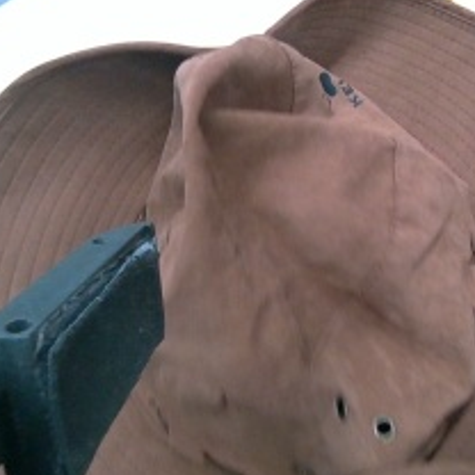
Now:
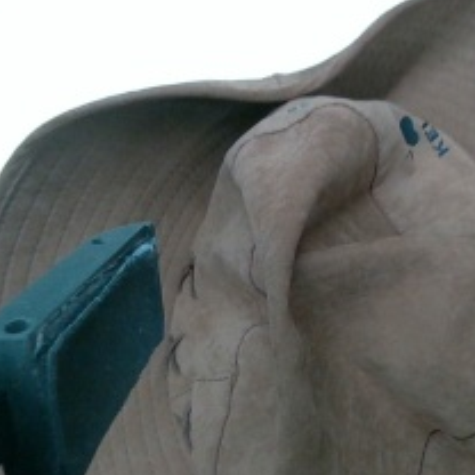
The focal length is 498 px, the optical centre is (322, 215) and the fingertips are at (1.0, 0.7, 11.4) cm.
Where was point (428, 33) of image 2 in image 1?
[350, 30]
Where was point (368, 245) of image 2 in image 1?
[272, 114]
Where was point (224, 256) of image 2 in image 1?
[169, 173]
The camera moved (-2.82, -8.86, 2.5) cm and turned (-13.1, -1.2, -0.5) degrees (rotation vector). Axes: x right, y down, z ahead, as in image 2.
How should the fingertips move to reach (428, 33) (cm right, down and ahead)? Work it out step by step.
Same point in image 1: (350, 30)
Lens distortion: small
Corrected for the turn = (350, 30) rotated by (13.1, 1.2, 0.5) degrees = (367, -114)
Parallax in y = -114 − 33 = -147 px
Pixels from centre = -114 − 215 = -329 px
Depth = (focal length × move down − pixels from centre × move ahead) / parallax = (498 × (-8.86) − (-329) × 2.5) / (-147) = (-4412.28 − (-822.5)) / (-147) = -3589.78 / (-147) = 24.4 cm
Right of the camera = (x − centre x) × depth / focal length = (428 − 322) × 24.4 / 498 = 5.2 cm
Down from the camera = (y − centre y) × depth / focal length = (33 − 215) × 24.4 / 498 = -8.9 cm
From the fingertips = (right, down, depth) − fingertips = (5.2, -8.9, 24.4) − (1.0, 0.7, 11.4) = (4.2, -9.6, 13.0) cm
Between the fingers? no
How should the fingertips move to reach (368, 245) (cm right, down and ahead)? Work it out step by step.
Same point in image 1: (272, 114)
Lens distortion: small
Corrected for the turn = (272, 114) rotated by (13.1, 1.2, 0.5) degrees = (281, -13)
Parallax in y = -13 − 245 = -258 px
Pixels from centre = -13 − 215 = -228 px
Depth = (focal length × move down − pixels from centre × move ahead) / parallax = (498 × (-8.86) − (-228) × 2.5) / (-258) = (-4412.28 − (-570)) / (-258) = -3842.28 / (-258) = 14.9 cm
Right of the camera = (x − centre x) × depth / focal length = (368 − 322) × 14.9 / 498 = 1.4 cm
Down from the camera = (y − centre y) × depth / focal length = (245 − 215) × 14.9 / 498 = 0.9 cm
From the fingertips = (right, down, depth) − fingertips = (1.4, 0.9, 14.9) − (1.0, 0.7, 11.4) = (0.4, 0.2, 3.5) cm
Between the fingers? no
